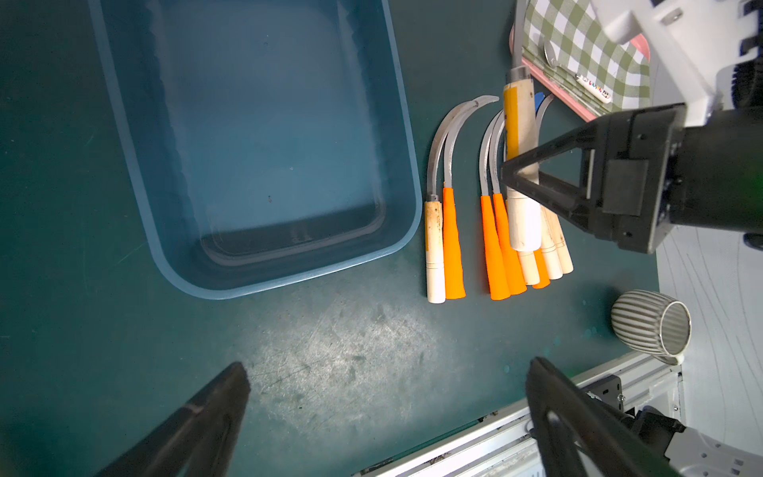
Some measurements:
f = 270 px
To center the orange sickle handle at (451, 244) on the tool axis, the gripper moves 100 mm to the right and 91 mm down.
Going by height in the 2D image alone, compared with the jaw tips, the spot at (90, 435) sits lower.
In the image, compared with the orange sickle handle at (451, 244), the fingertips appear lower.
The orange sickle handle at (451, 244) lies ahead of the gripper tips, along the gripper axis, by 260 mm.
